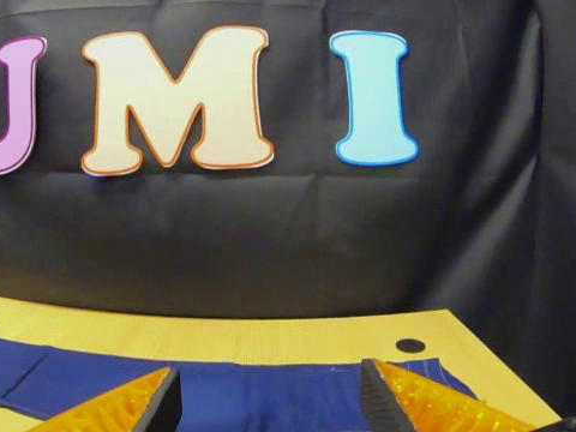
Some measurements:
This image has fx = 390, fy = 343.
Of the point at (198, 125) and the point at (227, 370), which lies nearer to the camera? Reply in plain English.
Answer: The point at (227, 370), it seems.
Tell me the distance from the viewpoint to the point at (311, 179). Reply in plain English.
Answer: Somewhere near 24.6 inches.
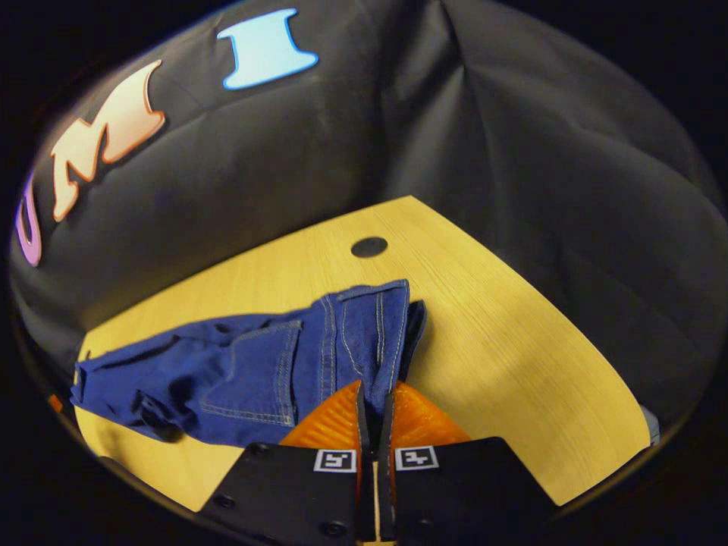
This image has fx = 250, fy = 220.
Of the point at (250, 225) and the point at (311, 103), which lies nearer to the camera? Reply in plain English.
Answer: The point at (311, 103), it seems.
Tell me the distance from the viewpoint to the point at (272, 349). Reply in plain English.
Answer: Somewhere near 8.5 inches.
